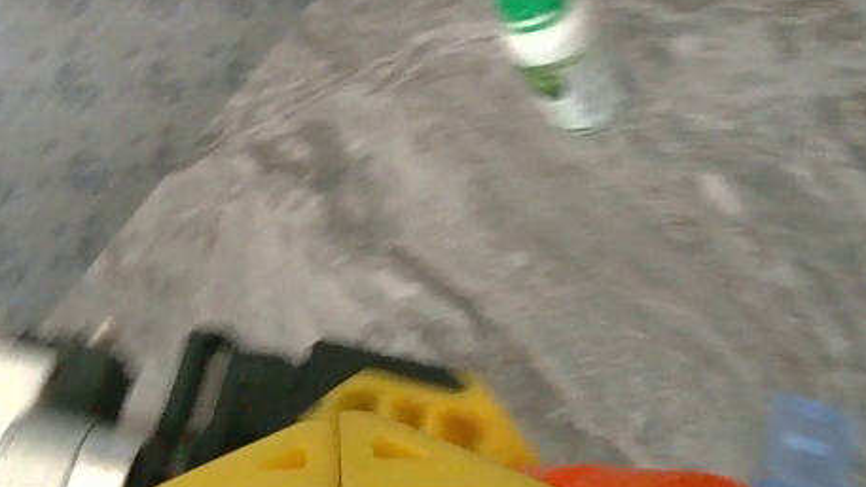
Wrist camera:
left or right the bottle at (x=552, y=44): right
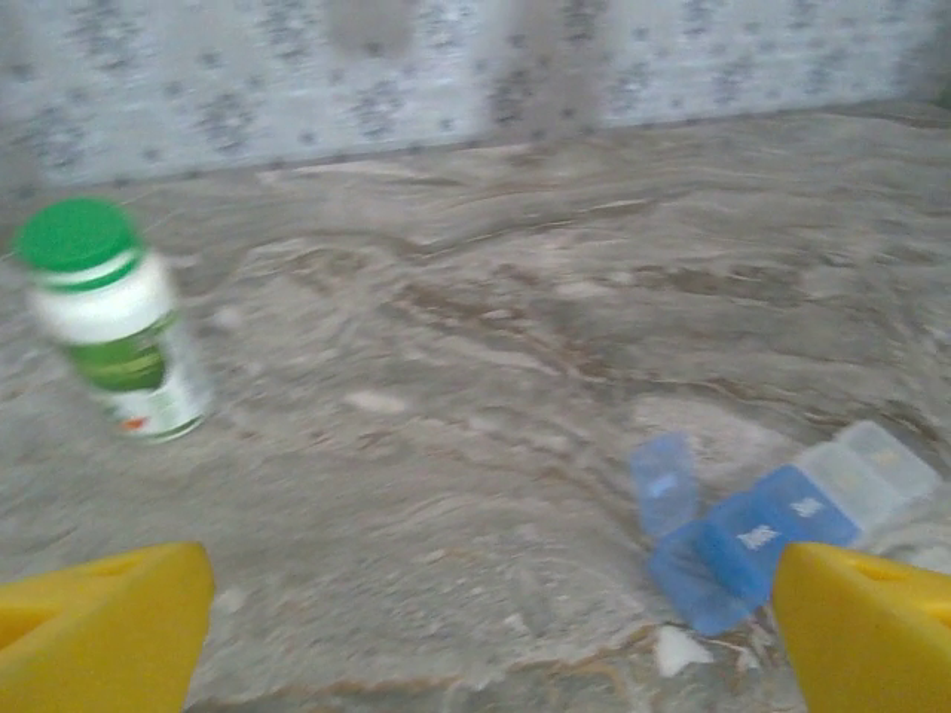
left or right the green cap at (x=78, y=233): left
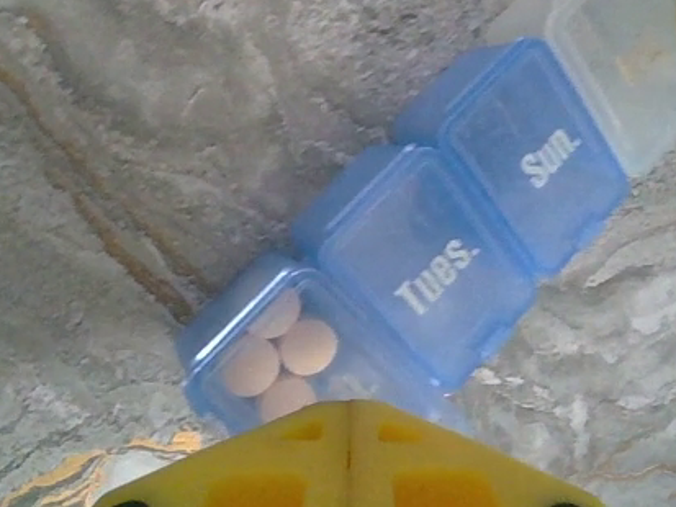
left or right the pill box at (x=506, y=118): right
